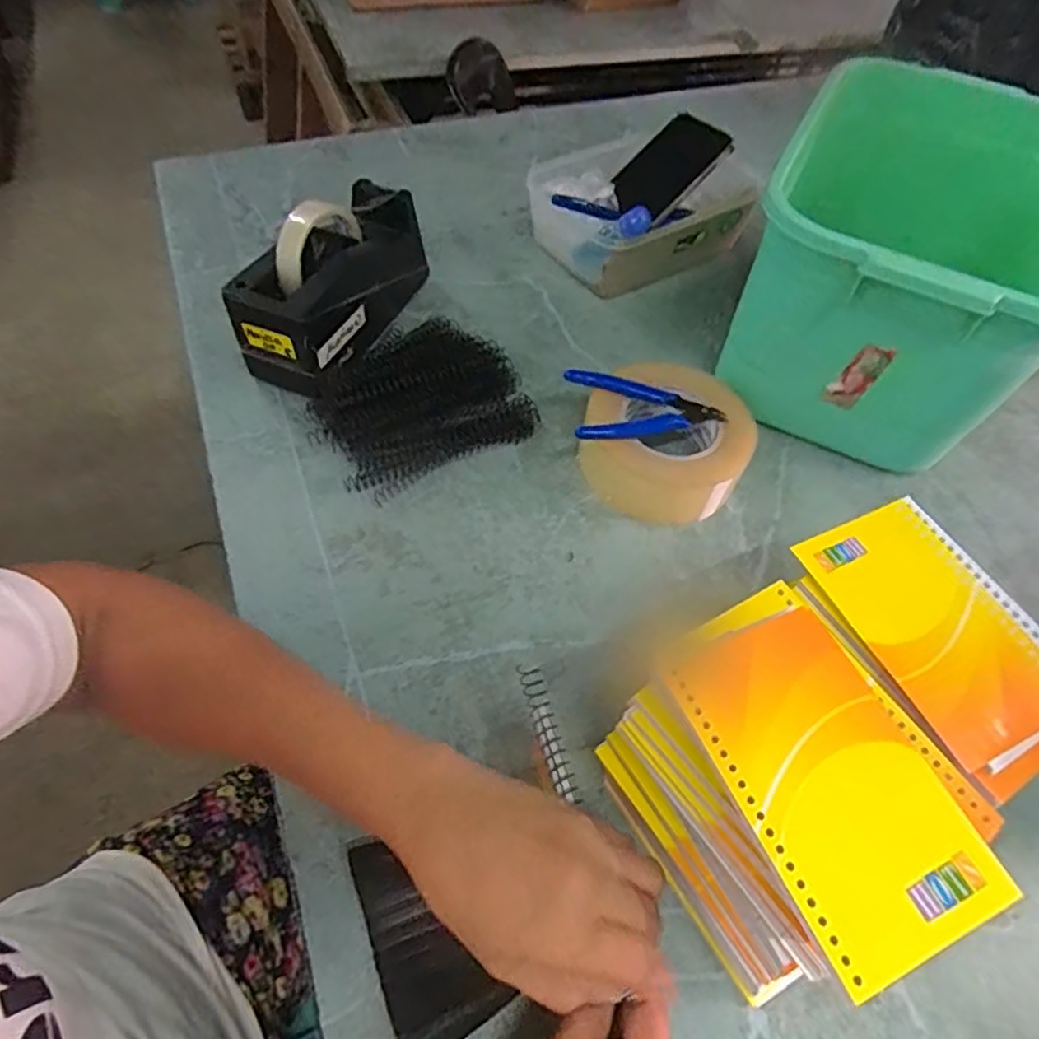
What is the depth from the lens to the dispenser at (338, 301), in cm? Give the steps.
Opposite edges: (410, 192), (250, 373)
True span parallel to the image plane ≈ 21.4 cm
Apparent span = √((410 - 250)² + (373 - 192)²) = 242 px
Focal length ≈ 650 px
Distance = focal length · true span / apparent span = 650 · 21.4 / 242 = 57.5 cm
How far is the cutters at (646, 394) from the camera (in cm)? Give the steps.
Opposite edges: (564, 375), (725, 420)
True span parallel to the image plane ≈ 13.1 cm
Apparent span = √((725 - 564)² + (420 - 375)²) = 167 px
Distance = focal length · true span / apparent span = 650 · 13.1 / 167 = 51.0 cm
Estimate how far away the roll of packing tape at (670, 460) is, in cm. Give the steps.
Opposite edges: (577, 443), (757, 443)
True span parallel to the image plane ≈ 14.4 cm
Apparent span = 757 - 577 = 180 px
Distance = focal length · true span / apparent span = 650 · 14.4 / 180 = 52.0 cm
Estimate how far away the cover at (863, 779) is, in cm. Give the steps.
Opposite edges: (734, 609), (939, 953)
True span parallel to the image plane ≈ 16.3 cm
Apparent span = √((939 - 734)² + (953 - 609)²) = 400 px
Distance = focal length · true span / apparent span = 650 · 16.3 / 400 = 26.5 cm
